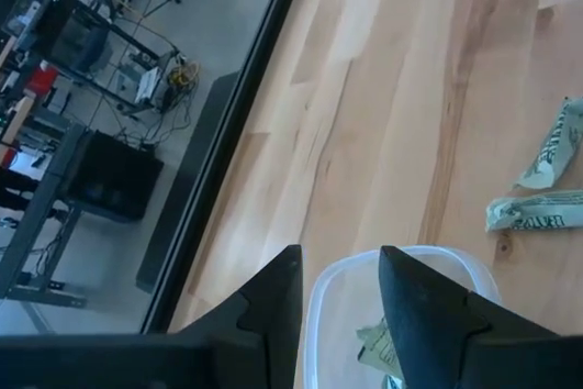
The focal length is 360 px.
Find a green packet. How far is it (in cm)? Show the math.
Pixel: (541, 175)
Opposite edges: (549, 132), (577, 148)
Size in the image = sqrt((577 - 549)**2 + (148 - 132)**2) = 32 px
True size ~ 1.5 cm
Distance from the camera = focal length * true size / size in the image = 360 * 1.5 / 32 = 16.9 cm
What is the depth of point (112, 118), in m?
3.160
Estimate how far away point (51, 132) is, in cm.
273.3
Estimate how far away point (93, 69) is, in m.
3.202
